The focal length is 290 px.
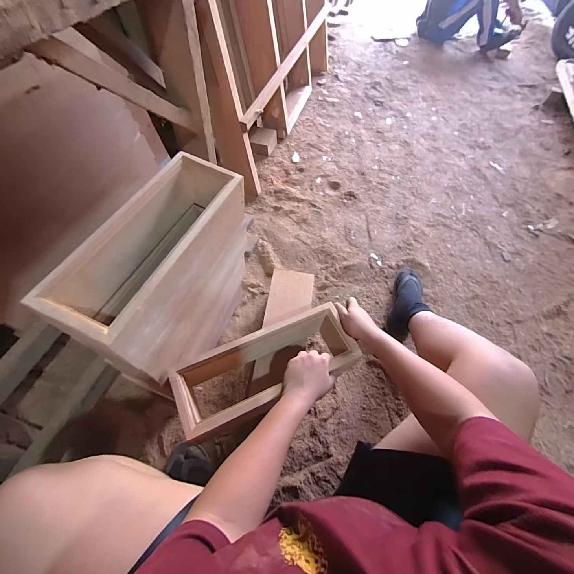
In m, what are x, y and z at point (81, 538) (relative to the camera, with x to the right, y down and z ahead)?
(-0.232, 0.285, 0.323)

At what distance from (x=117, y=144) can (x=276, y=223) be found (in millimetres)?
601

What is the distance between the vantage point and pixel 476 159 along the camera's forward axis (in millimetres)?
1537

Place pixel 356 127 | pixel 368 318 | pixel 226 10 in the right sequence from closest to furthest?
1. pixel 368 318
2. pixel 226 10
3. pixel 356 127

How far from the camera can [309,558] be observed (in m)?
0.270

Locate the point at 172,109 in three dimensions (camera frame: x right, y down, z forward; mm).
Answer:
(-260, -400, 646)

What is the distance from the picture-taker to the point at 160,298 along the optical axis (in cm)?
46.5

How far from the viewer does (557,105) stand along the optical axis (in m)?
1.785

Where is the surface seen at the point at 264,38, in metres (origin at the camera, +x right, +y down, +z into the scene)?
(-0.098, -1.059, 1.218)

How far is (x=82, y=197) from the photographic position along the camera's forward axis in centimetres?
85.3

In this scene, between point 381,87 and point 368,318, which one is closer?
point 368,318

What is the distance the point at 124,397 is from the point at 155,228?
1.691ft

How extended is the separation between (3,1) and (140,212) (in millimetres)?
287

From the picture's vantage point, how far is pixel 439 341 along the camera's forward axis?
2.246 ft

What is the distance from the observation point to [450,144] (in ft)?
5.267

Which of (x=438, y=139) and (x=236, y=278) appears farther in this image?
(x=438, y=139)

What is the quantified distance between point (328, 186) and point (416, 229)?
442 millimetres

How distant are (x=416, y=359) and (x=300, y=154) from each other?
1257mm

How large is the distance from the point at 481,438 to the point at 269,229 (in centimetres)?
98.4

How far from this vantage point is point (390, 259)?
1121 mm

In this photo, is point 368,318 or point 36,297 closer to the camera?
point 36,297

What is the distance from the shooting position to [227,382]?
843 mm

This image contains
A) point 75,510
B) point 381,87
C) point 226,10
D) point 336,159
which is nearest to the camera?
point 75,510
